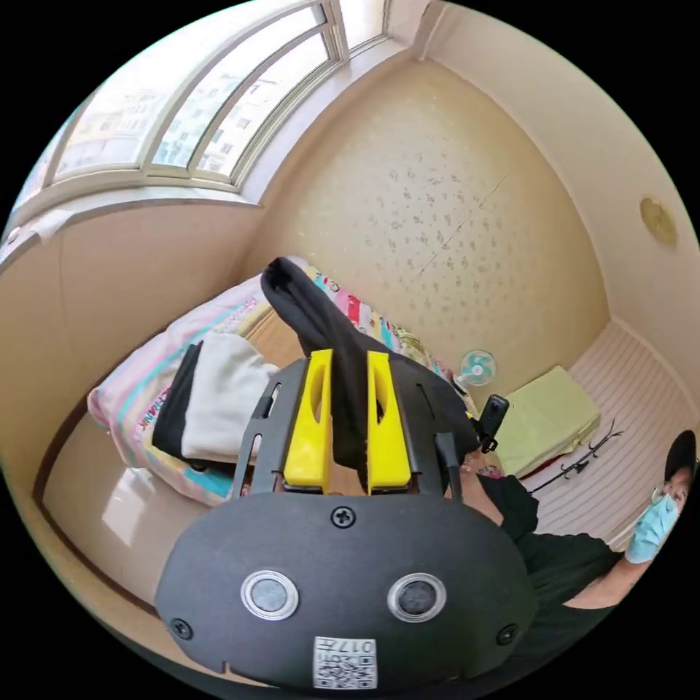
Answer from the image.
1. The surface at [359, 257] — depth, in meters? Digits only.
1.650
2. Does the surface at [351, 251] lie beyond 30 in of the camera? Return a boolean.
True
